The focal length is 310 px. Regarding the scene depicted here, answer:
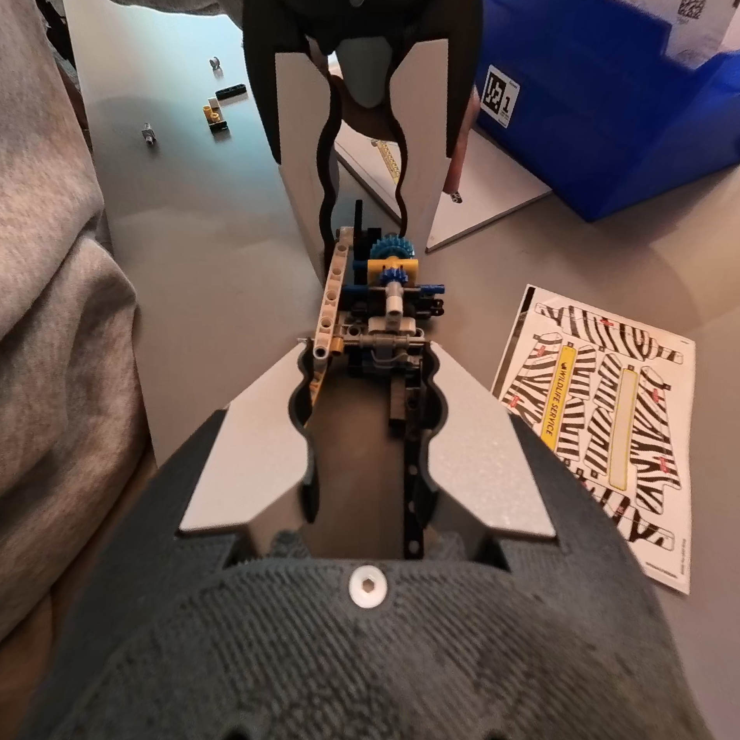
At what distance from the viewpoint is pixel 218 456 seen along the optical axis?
0.252 ft

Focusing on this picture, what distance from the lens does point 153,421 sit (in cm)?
16.9

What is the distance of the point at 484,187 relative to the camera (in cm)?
25.4

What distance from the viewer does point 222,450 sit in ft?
0.258

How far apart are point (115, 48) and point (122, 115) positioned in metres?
0.142

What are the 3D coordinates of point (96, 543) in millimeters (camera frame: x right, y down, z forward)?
(-148, 94, 168)

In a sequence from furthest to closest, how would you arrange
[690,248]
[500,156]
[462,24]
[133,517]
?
1. [500,156]
2. [690,248]
3. [462,24]
4. [133,517]

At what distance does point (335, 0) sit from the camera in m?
0.121

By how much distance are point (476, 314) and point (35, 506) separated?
0.252 metres

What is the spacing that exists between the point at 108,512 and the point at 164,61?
453mm

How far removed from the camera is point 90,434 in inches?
6.65

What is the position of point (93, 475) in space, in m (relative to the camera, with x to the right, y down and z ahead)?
(-0.143, 0.054, 0.161)

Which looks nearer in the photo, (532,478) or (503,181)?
(532,478)

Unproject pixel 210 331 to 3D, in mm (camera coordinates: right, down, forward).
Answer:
(-99, -24, 195)

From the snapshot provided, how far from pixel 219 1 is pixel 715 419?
15.60 inches

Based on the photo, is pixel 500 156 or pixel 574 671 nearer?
pixel 574 671

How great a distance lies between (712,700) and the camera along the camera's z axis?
0.124 meters

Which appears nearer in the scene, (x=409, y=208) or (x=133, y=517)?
(x=133, y=517)

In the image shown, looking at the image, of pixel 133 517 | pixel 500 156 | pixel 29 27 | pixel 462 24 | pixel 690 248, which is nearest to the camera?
pixel 133 517

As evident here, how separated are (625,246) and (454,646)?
0.290 metres

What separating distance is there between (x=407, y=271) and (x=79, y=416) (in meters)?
0.194

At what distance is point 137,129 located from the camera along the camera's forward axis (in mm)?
284

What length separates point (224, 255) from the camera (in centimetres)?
22.2
